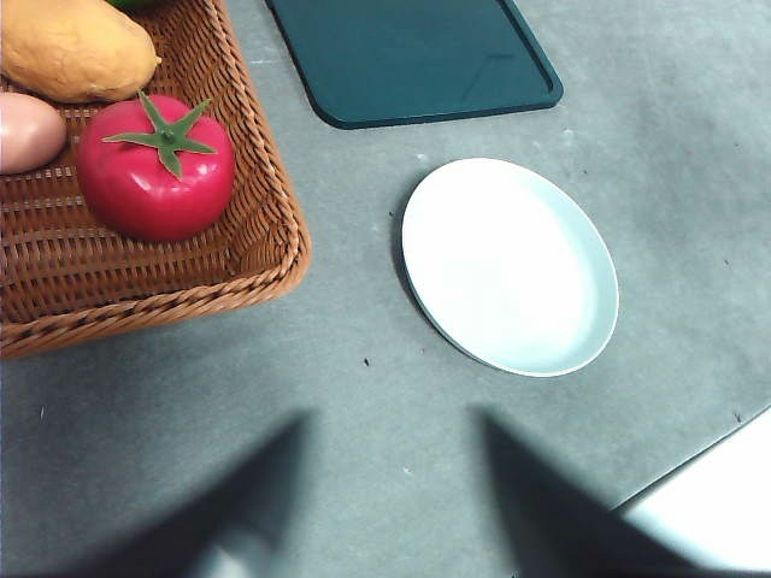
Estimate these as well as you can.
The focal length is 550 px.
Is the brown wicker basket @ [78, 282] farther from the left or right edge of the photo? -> right
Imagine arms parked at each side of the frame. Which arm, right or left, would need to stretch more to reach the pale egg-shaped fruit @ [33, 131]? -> right
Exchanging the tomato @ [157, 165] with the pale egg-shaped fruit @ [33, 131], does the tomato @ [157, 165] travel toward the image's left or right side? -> left
